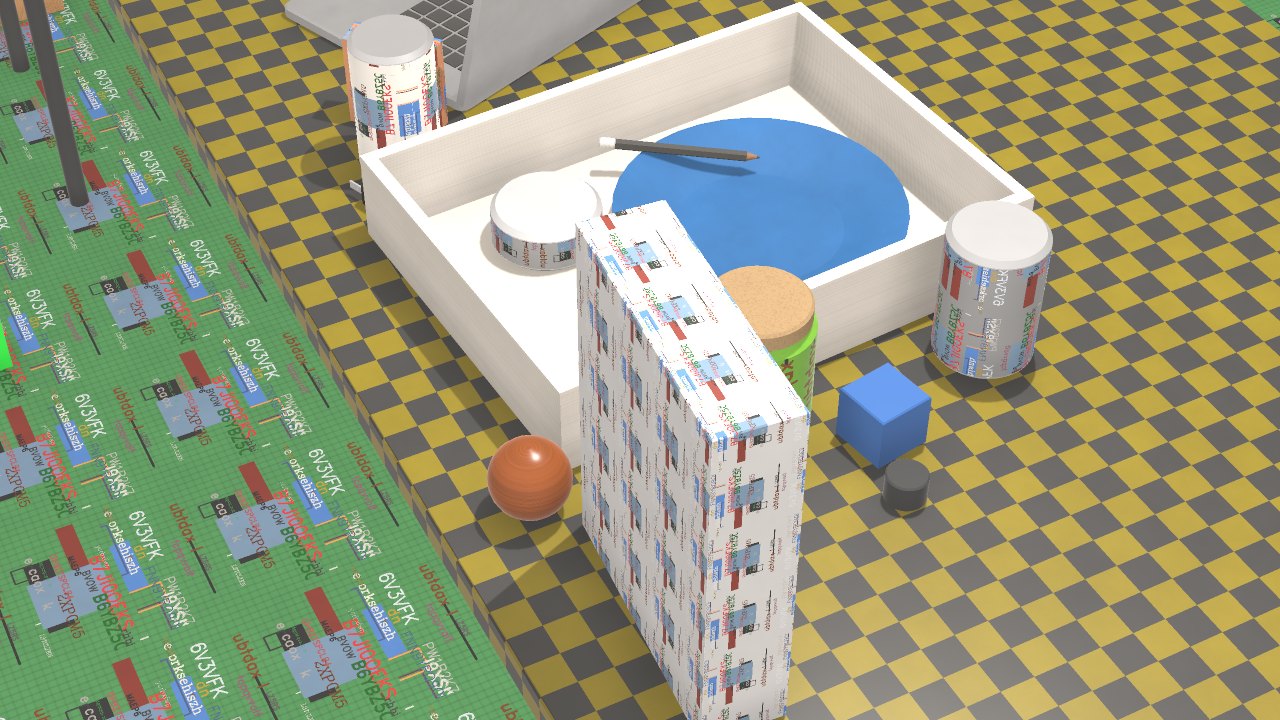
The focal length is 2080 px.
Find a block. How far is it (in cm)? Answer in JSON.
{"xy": [883, 415], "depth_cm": 139.5}
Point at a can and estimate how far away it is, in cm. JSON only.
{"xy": [990, 289], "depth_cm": 142.4}
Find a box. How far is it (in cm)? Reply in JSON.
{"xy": [688, 464], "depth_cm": 112.3}
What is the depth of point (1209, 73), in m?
1.763
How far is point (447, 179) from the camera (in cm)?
160.0
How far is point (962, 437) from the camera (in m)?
1.442
